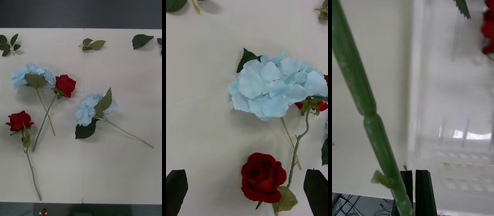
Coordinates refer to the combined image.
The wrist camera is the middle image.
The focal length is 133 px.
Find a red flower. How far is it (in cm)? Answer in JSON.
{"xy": [262, 177], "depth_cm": 22.7}
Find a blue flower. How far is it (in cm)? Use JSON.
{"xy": [274, 88], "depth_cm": 17.7}
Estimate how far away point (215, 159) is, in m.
0.25
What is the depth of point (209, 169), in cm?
24.6
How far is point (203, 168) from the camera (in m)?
0.24
